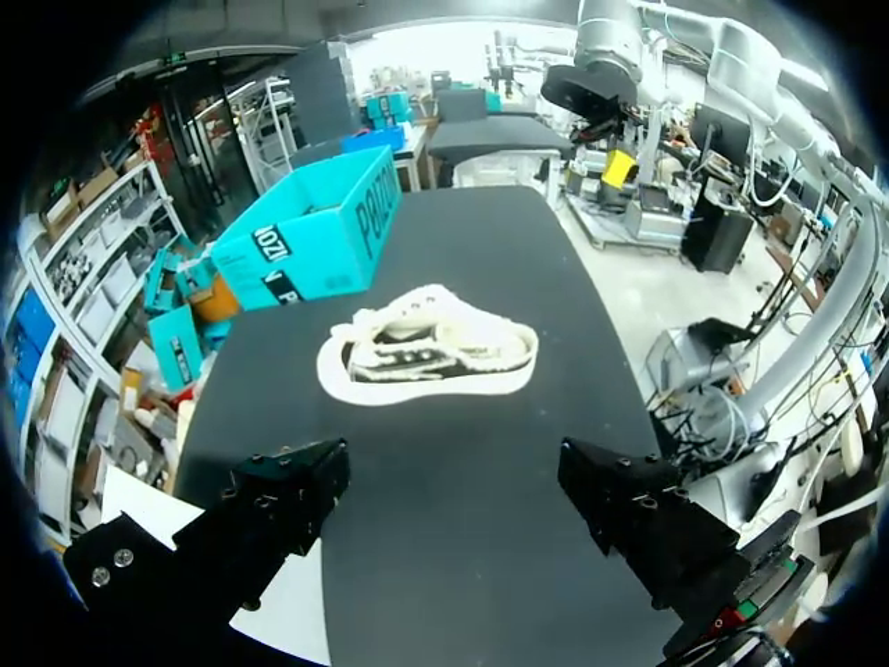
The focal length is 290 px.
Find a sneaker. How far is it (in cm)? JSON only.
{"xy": [427, 343], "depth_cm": 33.3}
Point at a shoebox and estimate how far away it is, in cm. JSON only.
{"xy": [310, 239], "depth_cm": 38.2}
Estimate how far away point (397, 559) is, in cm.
22.6
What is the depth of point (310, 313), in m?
0.456
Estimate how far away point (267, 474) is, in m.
0.063
